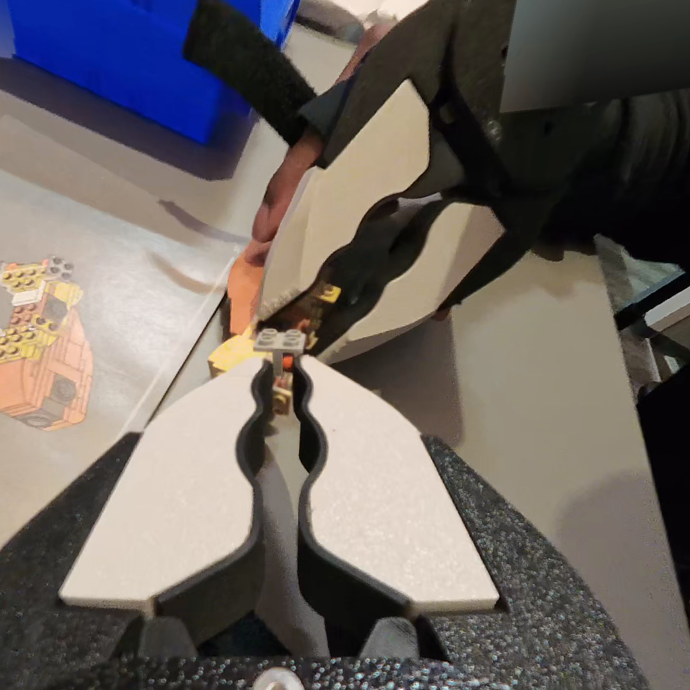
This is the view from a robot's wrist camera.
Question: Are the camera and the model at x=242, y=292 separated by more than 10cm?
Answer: yes

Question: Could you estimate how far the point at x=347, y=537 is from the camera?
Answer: 6.9cm

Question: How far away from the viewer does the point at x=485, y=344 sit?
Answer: 27.4cm

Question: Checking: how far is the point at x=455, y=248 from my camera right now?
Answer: 18.5cm

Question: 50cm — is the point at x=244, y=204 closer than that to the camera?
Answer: yes

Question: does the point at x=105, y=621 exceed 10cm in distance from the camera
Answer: no

